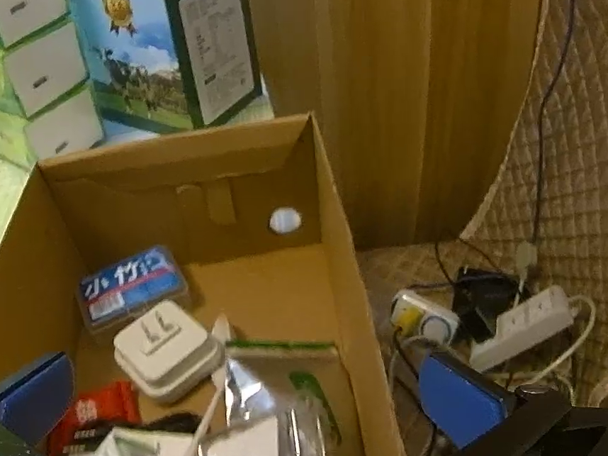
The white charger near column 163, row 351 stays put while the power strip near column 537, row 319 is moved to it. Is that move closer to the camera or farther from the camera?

closer

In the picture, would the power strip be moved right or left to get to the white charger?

left

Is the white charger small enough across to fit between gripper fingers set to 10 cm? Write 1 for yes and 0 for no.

1

